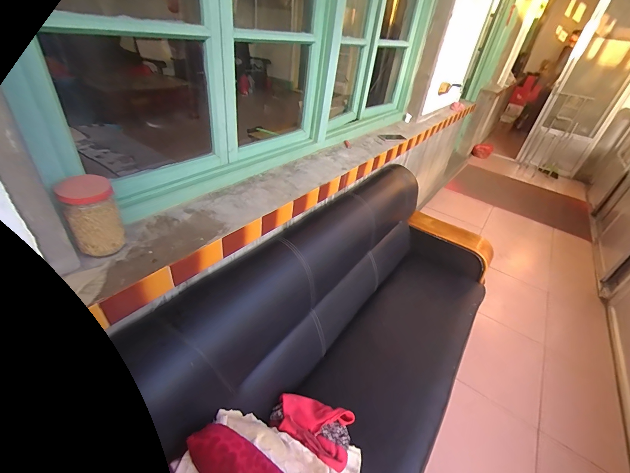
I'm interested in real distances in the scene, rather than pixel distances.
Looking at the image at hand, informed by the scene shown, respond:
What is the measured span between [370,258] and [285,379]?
2.347 ft

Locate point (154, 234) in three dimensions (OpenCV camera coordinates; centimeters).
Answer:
(-42.9, -0.4, 80.0)

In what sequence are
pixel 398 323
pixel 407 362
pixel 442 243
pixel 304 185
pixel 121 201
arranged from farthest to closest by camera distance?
pixel 442 243 > pixel 398 323 > pixel 407 362 > pixel 304 185 > pixel 121 201

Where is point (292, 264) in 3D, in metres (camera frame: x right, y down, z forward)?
(-0.079, 0.100, 1.073)

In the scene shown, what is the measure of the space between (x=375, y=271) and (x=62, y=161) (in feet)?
4.394

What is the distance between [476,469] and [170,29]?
6.951 feet

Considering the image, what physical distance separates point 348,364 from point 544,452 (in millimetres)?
1208

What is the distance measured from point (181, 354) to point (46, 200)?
17.27 inches

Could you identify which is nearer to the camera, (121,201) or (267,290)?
(121,201)

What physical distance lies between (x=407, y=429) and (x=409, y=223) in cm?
119.2

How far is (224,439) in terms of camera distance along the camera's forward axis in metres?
0.715

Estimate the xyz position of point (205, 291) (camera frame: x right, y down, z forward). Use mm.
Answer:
(-320, 160, 870)

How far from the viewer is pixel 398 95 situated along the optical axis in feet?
7.040

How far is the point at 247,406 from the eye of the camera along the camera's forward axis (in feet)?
3.040

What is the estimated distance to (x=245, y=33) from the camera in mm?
925

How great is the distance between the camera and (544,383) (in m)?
1.927

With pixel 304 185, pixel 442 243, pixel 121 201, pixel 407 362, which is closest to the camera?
pixel 121 201

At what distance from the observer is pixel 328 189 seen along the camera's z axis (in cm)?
124.9

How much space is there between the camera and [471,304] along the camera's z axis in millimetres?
1672

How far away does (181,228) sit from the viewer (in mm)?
849

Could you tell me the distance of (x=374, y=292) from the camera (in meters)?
1.673

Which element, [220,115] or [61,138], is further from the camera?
[220,115]

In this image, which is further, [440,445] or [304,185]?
[440,445]
